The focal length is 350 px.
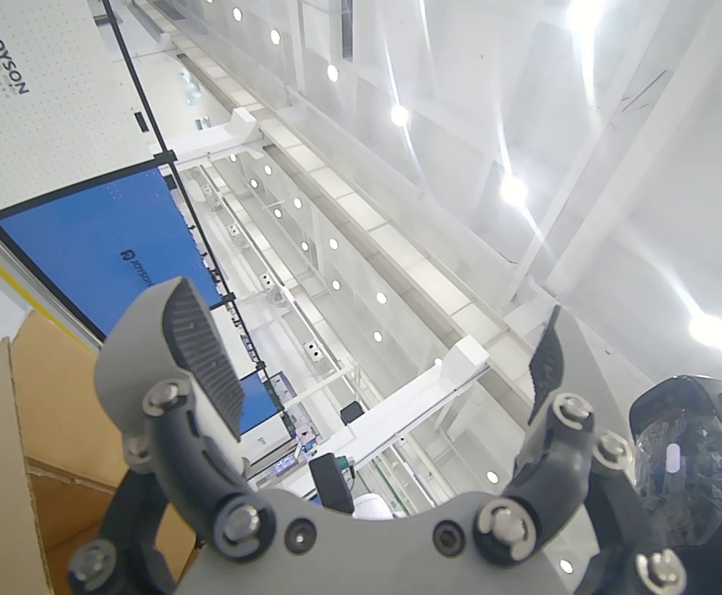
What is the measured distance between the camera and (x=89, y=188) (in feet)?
6.590

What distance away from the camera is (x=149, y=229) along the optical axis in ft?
7.777

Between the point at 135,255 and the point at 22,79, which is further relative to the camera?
the point at 135,255

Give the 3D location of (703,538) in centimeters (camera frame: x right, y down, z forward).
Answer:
(34.6, 24.7, 31.5)

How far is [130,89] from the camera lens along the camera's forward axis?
193.2 cm

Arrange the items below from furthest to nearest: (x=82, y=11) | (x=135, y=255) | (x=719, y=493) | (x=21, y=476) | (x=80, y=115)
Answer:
(x=135, y=255), (x=80, y=115), (x=82, y=11), (x=719, y=493), (x=21, y=476)

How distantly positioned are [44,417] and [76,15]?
2.069 meters

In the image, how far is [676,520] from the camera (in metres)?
0.345

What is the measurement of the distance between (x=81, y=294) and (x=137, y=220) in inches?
27.18

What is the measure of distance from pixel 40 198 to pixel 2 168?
22.1 centimetres

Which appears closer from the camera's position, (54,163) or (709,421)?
(709,421)

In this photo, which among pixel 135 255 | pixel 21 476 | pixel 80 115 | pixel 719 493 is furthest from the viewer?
pixel 135 255

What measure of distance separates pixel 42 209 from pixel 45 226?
0.111m

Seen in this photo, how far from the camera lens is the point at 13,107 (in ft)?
5.217

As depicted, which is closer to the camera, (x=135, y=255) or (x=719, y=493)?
(x=719, y=493)

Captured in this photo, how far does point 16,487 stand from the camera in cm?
18.8

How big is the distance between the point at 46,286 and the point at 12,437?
107.44 inches

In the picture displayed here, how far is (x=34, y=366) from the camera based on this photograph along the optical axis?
1.092ft

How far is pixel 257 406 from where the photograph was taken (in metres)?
4.455

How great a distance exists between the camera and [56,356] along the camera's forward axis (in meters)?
0.358

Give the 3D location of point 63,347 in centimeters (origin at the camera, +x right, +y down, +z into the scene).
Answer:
(-31.3, 5.3, 36.8)

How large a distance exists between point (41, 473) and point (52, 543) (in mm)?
212

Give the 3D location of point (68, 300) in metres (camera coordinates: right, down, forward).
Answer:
(-1.997, 0.019, 2.378)
